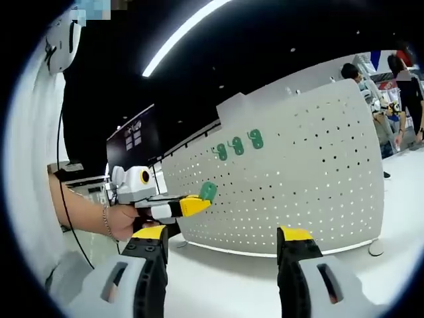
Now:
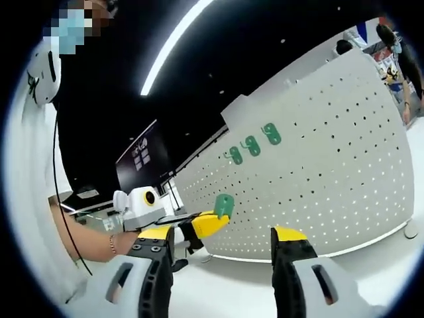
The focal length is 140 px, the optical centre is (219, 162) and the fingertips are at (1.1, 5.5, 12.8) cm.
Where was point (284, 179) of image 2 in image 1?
[261, 179]
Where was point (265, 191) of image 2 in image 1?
[243, 187]
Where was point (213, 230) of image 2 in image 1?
[196, 210]
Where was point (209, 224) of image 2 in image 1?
[193, 205]
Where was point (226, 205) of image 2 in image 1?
[210, 191]
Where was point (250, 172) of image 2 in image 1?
[232, 168]
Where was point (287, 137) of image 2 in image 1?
[270, 144]
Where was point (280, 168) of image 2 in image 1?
[260, 169]
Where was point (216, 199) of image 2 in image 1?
[202, 185]
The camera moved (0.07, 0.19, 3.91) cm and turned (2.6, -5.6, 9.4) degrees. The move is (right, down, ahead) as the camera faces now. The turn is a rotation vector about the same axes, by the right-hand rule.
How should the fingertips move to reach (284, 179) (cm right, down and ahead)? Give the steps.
Same point in image 1: (261, 179)
Lens distortion: small
Without the rotation = (261, 179) rotated by (-2.6, 5.6, -9.4) degrees = (280, 178)
Parallax in x = 280 - 284 = -4 px, too small to triangulate
Depth by eye ≈ 25.9 cm
Right of the camera ≈ 12.9 cm
Down from the camera ≈ 3.4 cm
From the fingertips = (right, down, depth) - fingertips = (12.9, 3.4, 25.9) - (1.1, 5.5, 12.8) = (11.8, -2.1, 13.1) cm
Would the fingertips close on that exact spot? no
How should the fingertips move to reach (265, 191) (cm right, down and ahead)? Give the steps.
Same point in image 1: (243, 187)
Lens distortion: small
Without the rotation = (243, 187) rotated by (-2.6, 5.6, -9.4) degrees = (262, 189)
Parallax in x = 262 - 265 = -3 px, too small to triangulate
Depth by eye ≈ 29.1 cm
Right of the camera ≈ 10.1 cm
Down from the camera ≈ 6.3 cm
From the fingertips = (right, down, depth) - fingertips = (10.1, 6.3, 29.1) - (1.1, 5.5, 12.8) = (9.0, 0.8, 16.3) cm
Would the fingertips close on that exact spot? no
